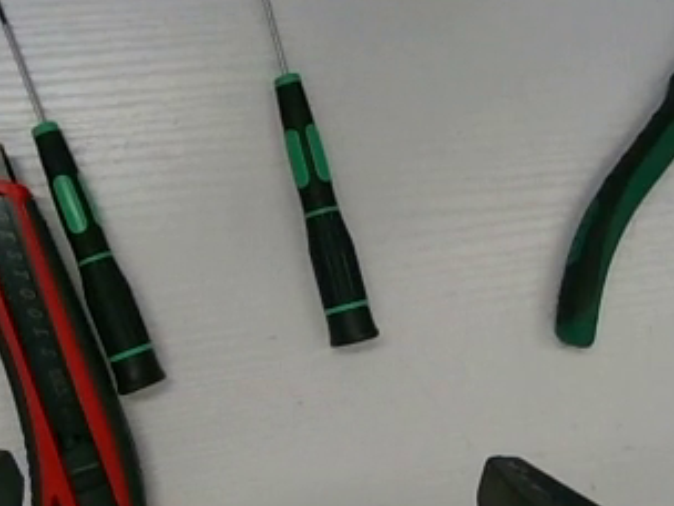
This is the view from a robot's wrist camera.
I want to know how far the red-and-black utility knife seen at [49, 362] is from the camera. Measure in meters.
Maybe 0.287 m.
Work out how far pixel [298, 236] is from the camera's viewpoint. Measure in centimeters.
31.8 cm, roughly.
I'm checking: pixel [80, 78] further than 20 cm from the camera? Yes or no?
yes
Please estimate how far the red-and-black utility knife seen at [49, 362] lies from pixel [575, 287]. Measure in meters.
0.188 m
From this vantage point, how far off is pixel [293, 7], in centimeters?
I'd say 32.3 cm.
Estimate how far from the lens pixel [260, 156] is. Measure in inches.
Estimated at 12.5 in.
